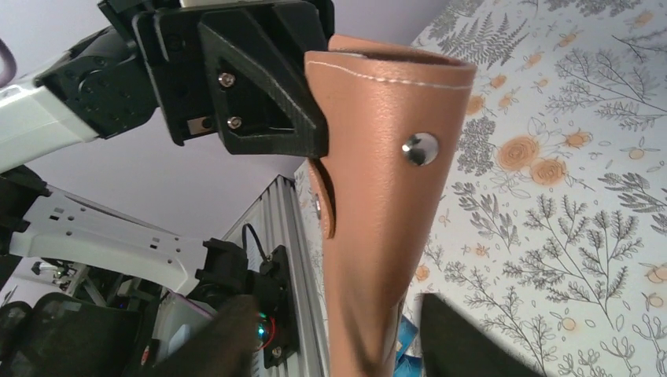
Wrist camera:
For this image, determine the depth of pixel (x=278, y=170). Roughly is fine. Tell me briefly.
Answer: Pixel (x=278, y=170) has a depth from the camera of 770 millimetres.
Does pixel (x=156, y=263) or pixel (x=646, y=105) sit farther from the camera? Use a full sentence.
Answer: Given pixel (x=156, y=263) and pixel (x=646, y=105), the farther one from the lens is pixel (x=156, y=263).
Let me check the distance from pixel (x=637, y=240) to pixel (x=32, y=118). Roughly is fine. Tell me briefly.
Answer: The estimated distance from pixel (x=32, y=118) to pixel (x=637, y=240) is 465 millimetres.
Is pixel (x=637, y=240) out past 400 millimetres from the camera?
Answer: No.
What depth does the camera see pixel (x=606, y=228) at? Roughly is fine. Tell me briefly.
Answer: Pixel (x=606, y=228) appears at a camera distance of 265 millimetres.
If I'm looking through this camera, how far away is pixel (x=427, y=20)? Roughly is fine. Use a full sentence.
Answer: The distance between the camera and pixel (x=427, y=20) comes out to 618 millimetres.
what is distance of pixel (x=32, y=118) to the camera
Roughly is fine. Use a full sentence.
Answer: In this image, the depth of pixel (x=32, y=118) is roughly 257 millimetres.
